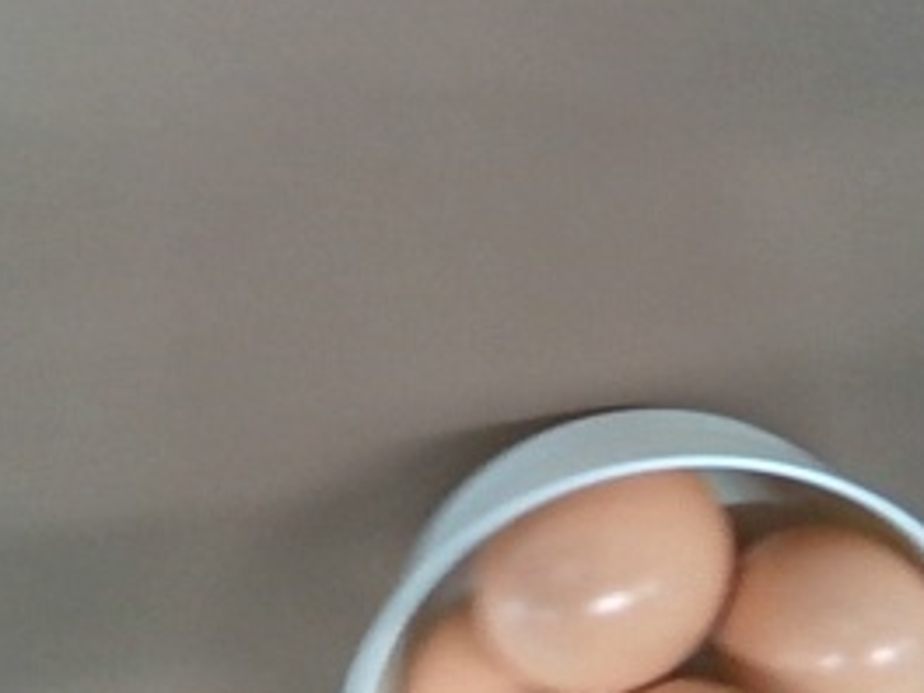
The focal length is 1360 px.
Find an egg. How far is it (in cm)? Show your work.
Location: (600, 589)
Edges: (494, 646), (728, 528)
Span in pixels = √((728 − 494)² + (646 − 528)²) = 262 px
Real span ≈ 4.9 cm
Distance = focal length × real span ÷ span in pixels = 1360 × 4.9 ÷ 262 = 25.4 cm
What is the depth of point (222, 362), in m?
0.265
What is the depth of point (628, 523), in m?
0.240
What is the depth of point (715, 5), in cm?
24.5
